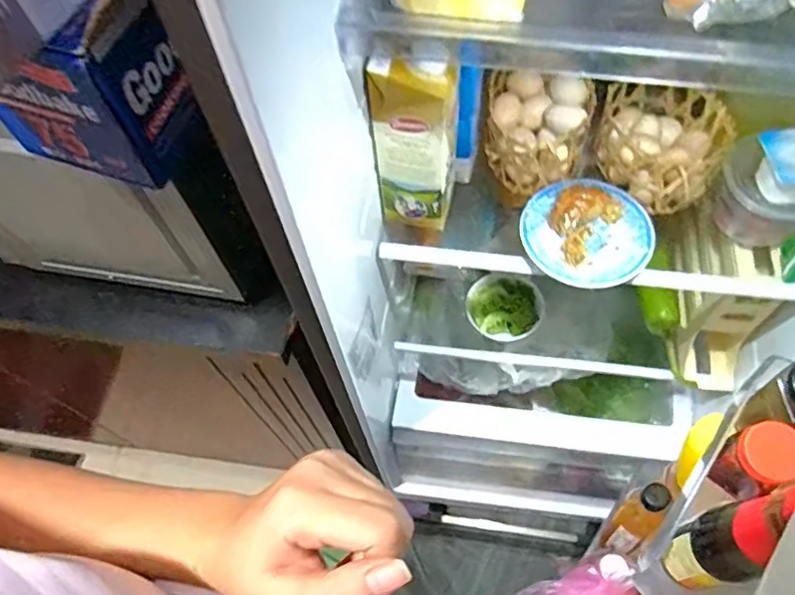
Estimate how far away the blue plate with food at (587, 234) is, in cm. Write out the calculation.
Opposite edges: (518, 234), (656, 234)
Real size ≈ 15.6 cm
Size in pixels = 656 − 518 = 138 px
Focal length ≈ 570 px
Distance = focal length × real size / size in pixels = 570 × 15.6 / 138 = 64.4 cm
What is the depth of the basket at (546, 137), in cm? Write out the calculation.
Opposite edges: (519, 69), (519, 205)
Real size ≈ 16.6 cm
Size in pixels = 205 − 69 = 136 px
Distance = focal length × real size / size in pixels = 570 × 16.6 / 136 = 69.6 cm
